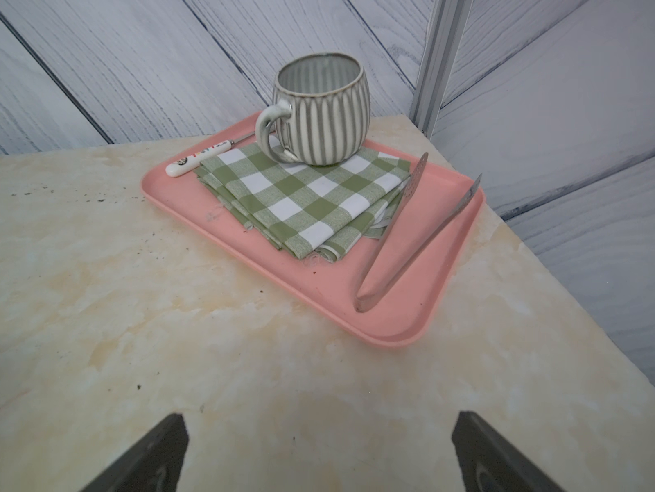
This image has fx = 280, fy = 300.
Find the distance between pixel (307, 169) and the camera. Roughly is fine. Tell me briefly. Depth: 277 mm.
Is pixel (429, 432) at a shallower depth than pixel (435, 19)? yes
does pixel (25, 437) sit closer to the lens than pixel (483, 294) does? yes
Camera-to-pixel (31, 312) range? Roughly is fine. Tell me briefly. About 194 mm.
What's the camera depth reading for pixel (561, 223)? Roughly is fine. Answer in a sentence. That's 279 mm.
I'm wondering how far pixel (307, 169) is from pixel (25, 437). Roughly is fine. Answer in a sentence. I get 259 mm.
